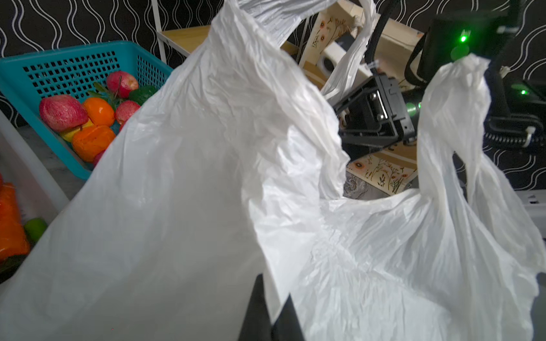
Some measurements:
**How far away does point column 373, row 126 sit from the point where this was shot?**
21.0 cm

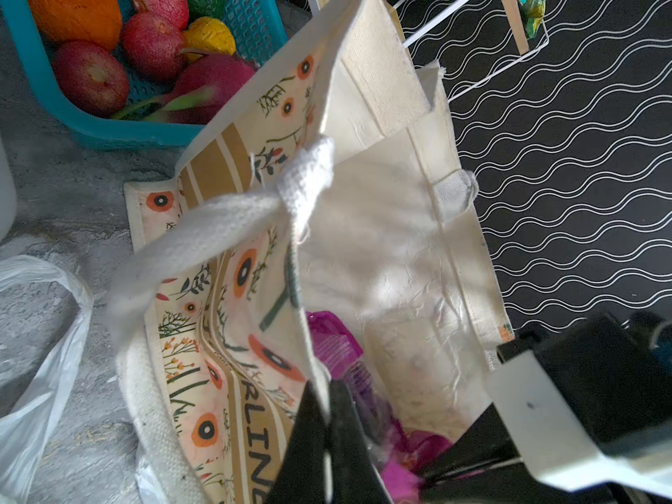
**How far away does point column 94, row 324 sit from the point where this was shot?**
24.5 cm

